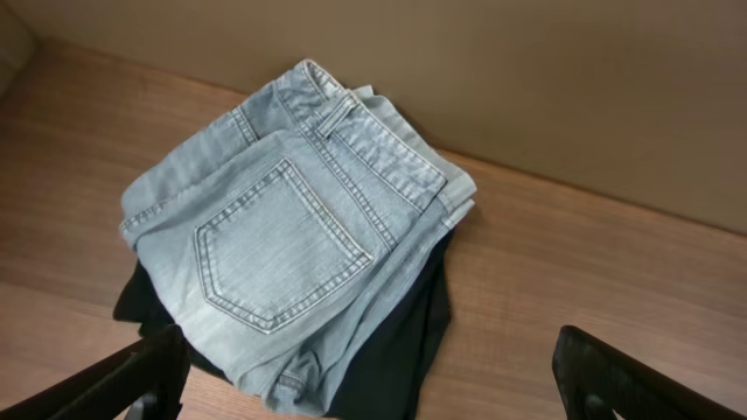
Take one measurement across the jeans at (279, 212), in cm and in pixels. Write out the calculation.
Real size ≈ 24.9 cm
Opposite edges: (194, 135), (389, 313)
Size in pixels = √((389 − 194)² + (313 − 135)²) = 264 px
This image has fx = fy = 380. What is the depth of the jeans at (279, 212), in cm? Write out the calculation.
Depth = focal length × real size / size in pixels = 380 × 24.9 / 264 = 35.8 cm
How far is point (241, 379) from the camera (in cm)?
30.1
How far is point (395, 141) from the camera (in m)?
0.352
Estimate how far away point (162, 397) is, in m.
0.085
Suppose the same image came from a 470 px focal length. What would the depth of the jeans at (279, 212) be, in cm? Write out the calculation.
Depth = focal length × real size / size in pixels = 470 × 24.9 / 264 = 44.3 cm
